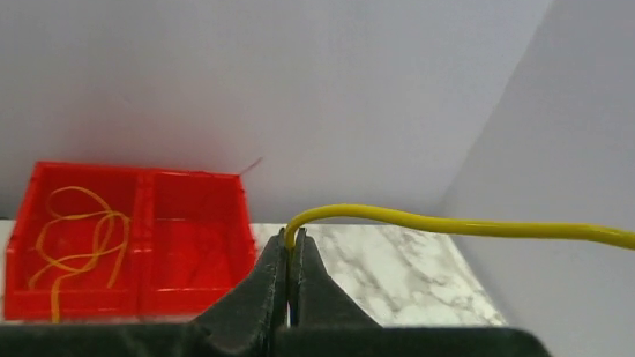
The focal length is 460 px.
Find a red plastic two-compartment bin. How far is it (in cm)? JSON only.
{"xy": [189, 250], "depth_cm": 57.8}
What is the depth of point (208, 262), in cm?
57.0
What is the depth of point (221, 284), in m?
0.549
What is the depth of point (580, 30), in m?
0.559
